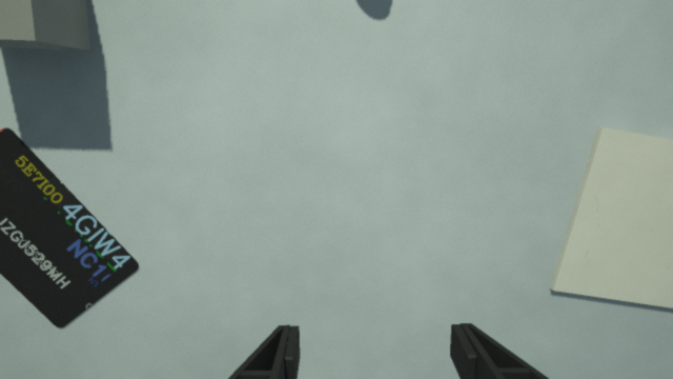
Does the spot at (647, 308) appear closer to the camera than the spot at (12, 55) in this picture?
no
Does the spot at (233, 367) appear closer to the camera than the spot at (327, 22) in this picture?
no
Does the spot at (506, 300) appear closer to the camera than the spot at (314, 36) in this picture?
no
How far from the camera would you say the card at (53, 239) is?
20.3 centimeters
What's the distance from my viewpoint to the spot at (73, 261)?
20.5 centimeters
